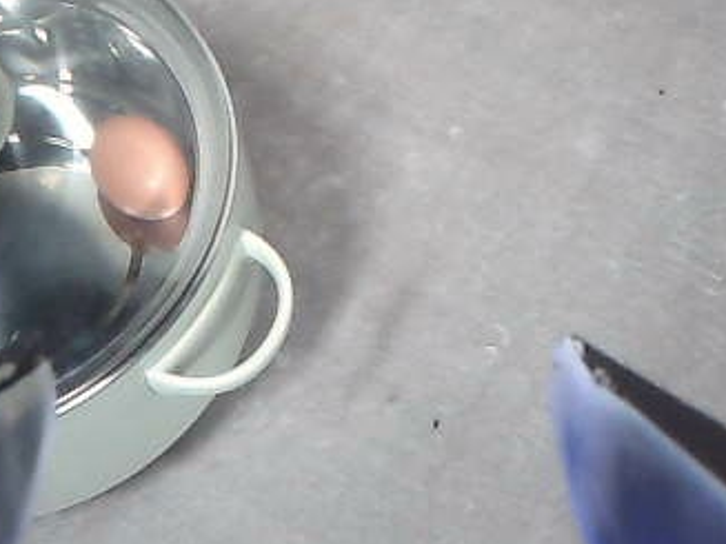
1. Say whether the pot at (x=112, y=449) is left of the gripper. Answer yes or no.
yes
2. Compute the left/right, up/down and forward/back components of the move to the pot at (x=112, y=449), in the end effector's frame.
left 3.1 inches / down 7.3 inches / forward 9.0 inches
